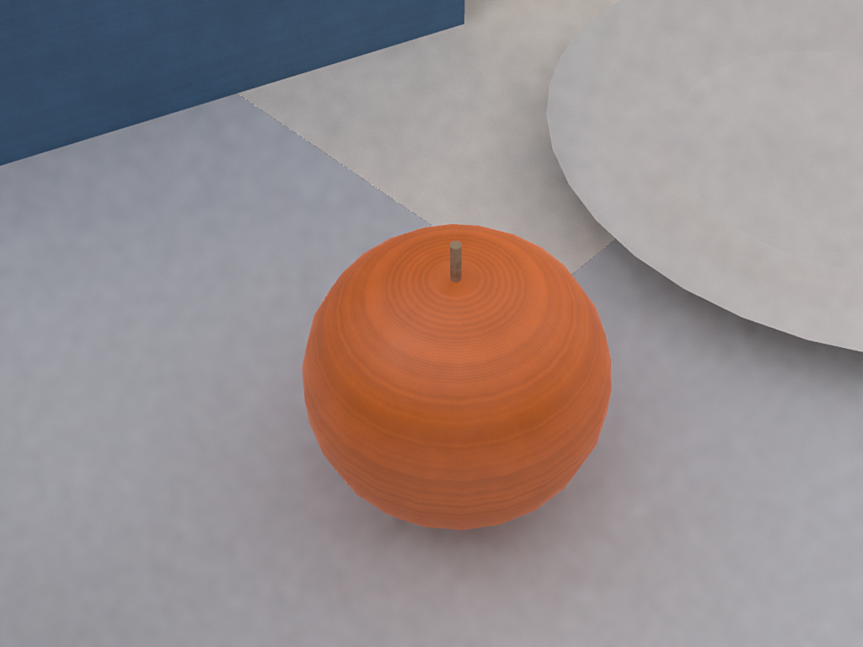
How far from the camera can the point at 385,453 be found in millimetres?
204

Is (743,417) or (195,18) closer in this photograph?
(743,417)

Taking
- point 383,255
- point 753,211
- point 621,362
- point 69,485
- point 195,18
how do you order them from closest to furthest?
1. point 383,255
2. point 69,485
3. point 621,362
4. point 753,211
5. point 195,18

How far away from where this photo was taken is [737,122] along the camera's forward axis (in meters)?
0.343

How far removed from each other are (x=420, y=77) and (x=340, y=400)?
0.653ft

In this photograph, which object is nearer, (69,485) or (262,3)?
(69,485)

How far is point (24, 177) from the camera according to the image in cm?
33.9

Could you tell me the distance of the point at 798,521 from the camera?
245mm

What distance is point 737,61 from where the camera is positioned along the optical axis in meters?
0.367

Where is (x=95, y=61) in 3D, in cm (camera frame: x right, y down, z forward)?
(-11.6, -9.1, 33.3)

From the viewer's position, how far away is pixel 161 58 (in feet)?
1.127

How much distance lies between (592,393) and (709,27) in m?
0.218

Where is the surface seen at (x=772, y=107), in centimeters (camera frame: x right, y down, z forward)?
(12.4, -7.8, 34.9)

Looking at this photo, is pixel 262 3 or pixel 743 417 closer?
pixel 743 417

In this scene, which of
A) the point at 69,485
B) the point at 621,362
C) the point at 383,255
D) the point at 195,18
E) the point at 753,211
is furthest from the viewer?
the point at 195,18

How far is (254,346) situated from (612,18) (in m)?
0.191

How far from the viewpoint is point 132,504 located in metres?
0.252

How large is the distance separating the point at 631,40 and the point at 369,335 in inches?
8.29

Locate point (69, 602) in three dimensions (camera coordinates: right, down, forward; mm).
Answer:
(-88, 68, 235)

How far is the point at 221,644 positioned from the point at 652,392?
0.133 m

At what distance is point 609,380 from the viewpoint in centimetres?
22.3

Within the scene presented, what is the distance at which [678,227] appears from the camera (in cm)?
29.8

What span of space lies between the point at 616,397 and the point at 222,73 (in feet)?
0.637
